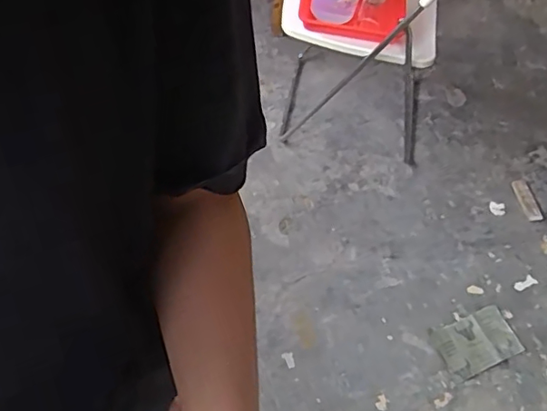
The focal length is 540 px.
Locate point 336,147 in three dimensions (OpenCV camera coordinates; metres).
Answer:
(0.208, -0.194, 1.779)

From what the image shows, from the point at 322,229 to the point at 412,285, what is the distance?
0.291 m

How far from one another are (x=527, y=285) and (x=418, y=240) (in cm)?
31.3

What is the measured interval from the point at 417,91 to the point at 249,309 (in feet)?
5.422

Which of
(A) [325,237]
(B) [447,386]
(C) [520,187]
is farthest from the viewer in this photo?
(C) [520,187]

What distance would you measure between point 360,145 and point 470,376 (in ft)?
2.520

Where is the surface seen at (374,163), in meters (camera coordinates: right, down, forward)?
(0.324, -0.137, 1.758)

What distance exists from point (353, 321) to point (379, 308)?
0.273ft

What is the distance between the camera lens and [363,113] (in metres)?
1.889

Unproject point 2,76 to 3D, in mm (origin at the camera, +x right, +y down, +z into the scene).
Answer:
(-102, -49, 193)

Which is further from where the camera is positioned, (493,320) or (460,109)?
(460,109)

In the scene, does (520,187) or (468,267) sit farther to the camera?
(520,187)

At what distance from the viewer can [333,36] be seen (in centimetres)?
143.3

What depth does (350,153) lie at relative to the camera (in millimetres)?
1775

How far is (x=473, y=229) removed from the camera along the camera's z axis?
1.669m

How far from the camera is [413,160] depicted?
1786 millimetres

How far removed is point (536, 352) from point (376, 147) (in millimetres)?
744

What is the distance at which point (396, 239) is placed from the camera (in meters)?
1.626

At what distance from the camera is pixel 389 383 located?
4.589ft

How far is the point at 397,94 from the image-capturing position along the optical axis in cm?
193.9

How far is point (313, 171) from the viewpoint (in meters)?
1.700

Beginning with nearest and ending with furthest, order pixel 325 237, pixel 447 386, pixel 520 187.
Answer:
pixel 447 386 < pixel 325 237 < pixel 520 187
